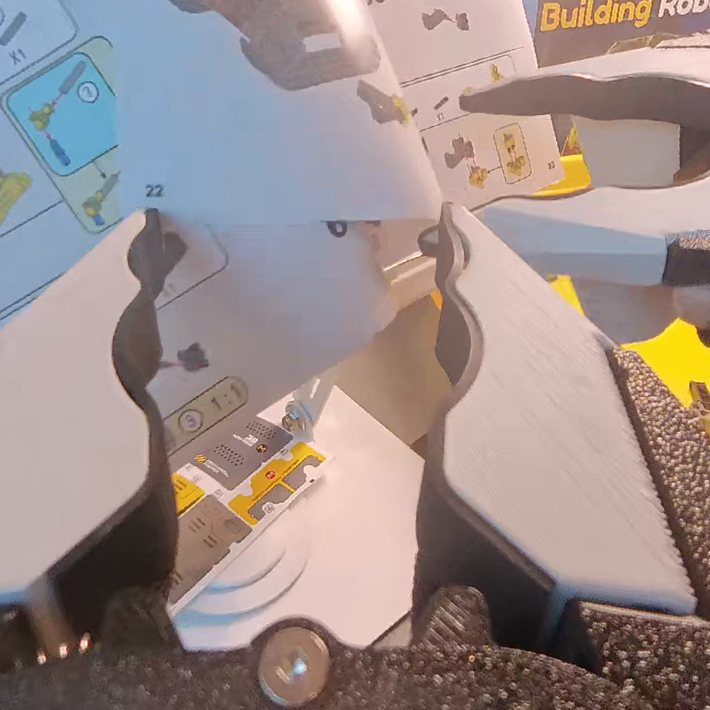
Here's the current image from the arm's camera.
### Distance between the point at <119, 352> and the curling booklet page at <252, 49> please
9.1 cm

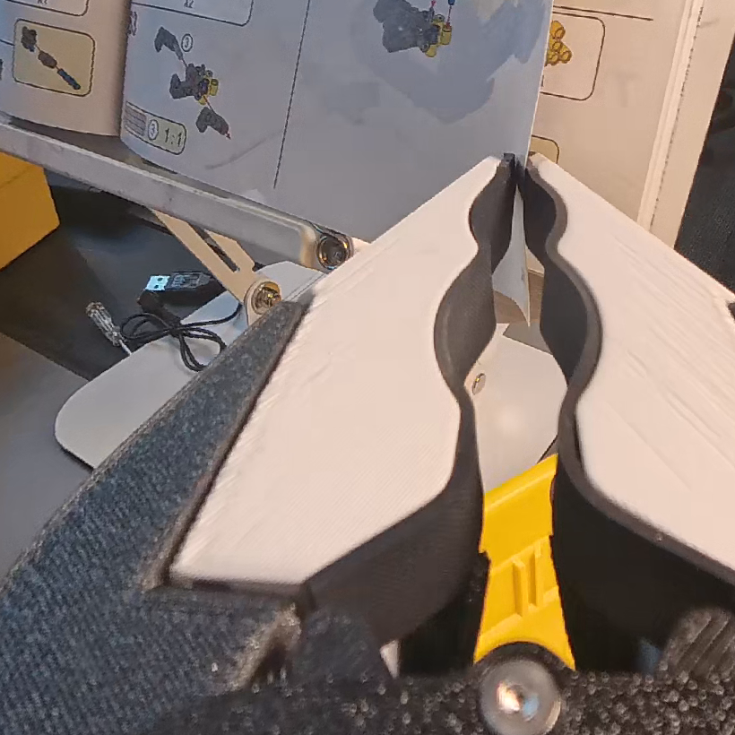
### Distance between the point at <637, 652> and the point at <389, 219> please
15.8 cm

